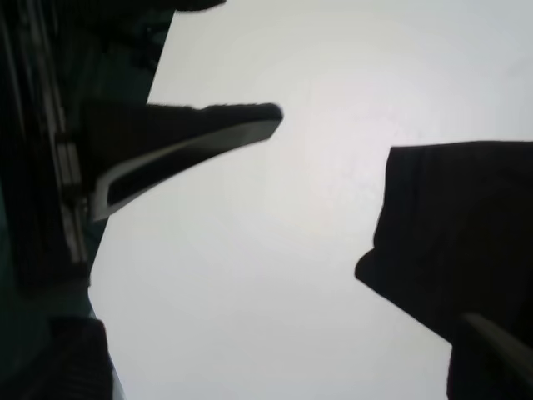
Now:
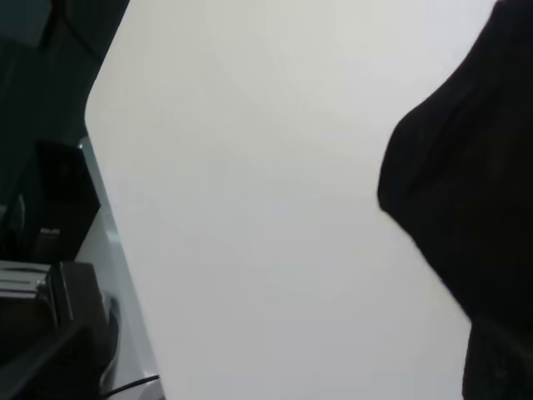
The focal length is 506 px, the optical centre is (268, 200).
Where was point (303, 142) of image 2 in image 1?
[250, 275]
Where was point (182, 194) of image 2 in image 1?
[171, 333]
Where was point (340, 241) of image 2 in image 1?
[284, 349]
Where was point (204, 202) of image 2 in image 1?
[187, 336]
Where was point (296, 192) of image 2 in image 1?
[250, 316]
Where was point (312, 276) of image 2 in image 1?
[269, 382]
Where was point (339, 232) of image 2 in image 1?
[282, 342]
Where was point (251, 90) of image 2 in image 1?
[212, 241]
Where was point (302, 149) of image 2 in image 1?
[250, 281]
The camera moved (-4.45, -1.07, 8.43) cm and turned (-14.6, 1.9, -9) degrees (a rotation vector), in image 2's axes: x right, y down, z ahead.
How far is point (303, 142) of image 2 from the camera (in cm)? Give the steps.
In image 1: (250, 275)
Lens distortion: small
Corrected for the turn = (250, 275) rotated by (14.6, -1.9, 9) degrees = (232, 141)
Shift in x = 232 − 303 = -71 px
Pixels from centre = 232 − 268 = -36 px
Depth = (focal length × move right − pixels from centre × move ahead) ÷ shift = (506 × (-4.45) − (-36) × 8.43) ÷ (-71) = (-2251.7 − (-303.48)) ÷ (-71) = -1948.22 ÷ (-71) = 27.4 cm
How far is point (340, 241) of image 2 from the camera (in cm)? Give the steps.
In image 1: (284, 349)
Lens distortion: small
Corrected for the turn = (284, 349) rotated by (14.6, -1.9, 9) degrees = (254, 216)
Shift in x = 254 − 340 = -86 px
Pixels from centre = 254 − 268 = -14 px
Depth = (focal length × move right − pixels from centre × move ahead) ÷ shift = (506 × (-4.45) − (-14) × 8.43) ÷ (-86) = (-2251.7 − (-118.02)) ÷ (-86) = -2133.68 ÷ (-86) = 24.8 cm
